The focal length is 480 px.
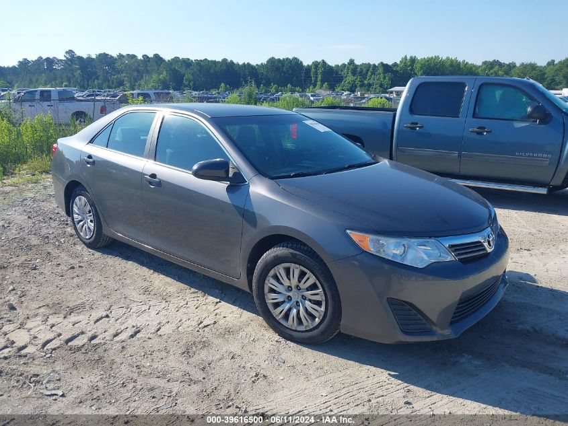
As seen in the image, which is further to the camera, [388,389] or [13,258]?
[13,258]

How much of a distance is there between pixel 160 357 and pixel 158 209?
4.64 ft

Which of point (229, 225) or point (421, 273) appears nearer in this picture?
point (421, 273)

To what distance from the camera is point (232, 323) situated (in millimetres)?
3849

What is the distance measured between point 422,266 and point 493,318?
125 centimetres

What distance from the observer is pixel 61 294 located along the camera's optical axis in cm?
437

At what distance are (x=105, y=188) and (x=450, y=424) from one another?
3769mm

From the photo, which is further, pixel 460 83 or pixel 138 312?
pixel 460 83

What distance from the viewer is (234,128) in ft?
13.8

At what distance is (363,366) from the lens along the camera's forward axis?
3.26m

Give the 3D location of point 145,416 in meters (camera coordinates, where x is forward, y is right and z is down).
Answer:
(2.78, -0.80, 1.17)

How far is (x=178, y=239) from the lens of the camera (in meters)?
4.20

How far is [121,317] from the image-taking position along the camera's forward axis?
395cm

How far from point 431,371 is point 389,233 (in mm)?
965

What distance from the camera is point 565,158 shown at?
6972 millimetres

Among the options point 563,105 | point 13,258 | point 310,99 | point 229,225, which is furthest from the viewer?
point 310,99

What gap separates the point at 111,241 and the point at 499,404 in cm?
420

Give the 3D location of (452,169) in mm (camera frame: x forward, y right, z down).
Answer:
(7814, 2727, -697)

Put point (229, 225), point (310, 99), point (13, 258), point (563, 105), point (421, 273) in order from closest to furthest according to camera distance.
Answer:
point (421, 273) < point (229, 225) < point (13, 258) < point (563, 105) < point (310, 99)

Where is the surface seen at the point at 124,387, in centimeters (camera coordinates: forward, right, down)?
(304, -100, 110)

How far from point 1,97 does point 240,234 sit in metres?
24.8

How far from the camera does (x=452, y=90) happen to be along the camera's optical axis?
25.9 feet

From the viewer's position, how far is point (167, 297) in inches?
169
